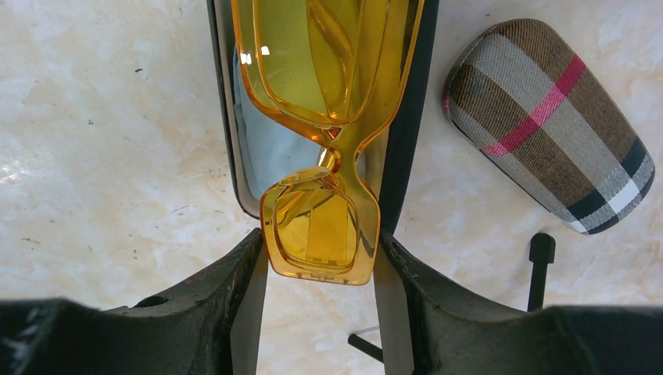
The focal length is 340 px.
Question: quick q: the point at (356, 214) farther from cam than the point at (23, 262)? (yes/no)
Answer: No

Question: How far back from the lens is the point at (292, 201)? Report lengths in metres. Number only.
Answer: 0.124

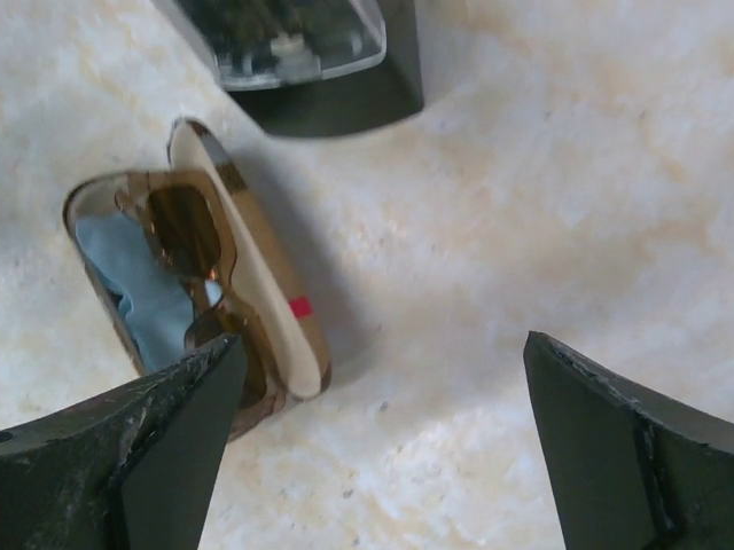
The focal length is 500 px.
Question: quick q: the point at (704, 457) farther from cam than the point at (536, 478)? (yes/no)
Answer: No

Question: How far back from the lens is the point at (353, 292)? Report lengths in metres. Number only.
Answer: 0.281

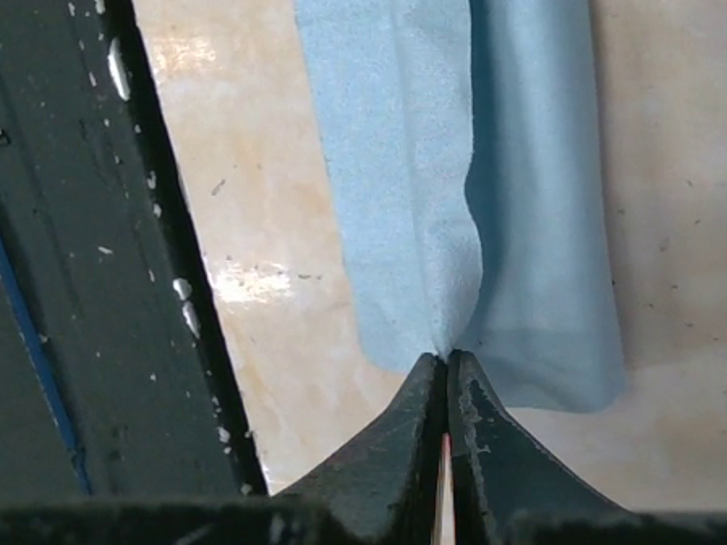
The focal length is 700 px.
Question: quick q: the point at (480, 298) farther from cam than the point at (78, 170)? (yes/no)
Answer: No

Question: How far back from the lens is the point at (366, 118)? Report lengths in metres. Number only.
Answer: 0.159

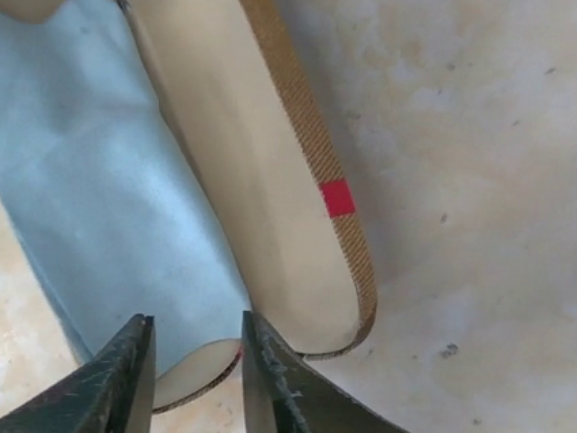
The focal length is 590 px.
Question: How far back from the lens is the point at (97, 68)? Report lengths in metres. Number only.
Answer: 0.196

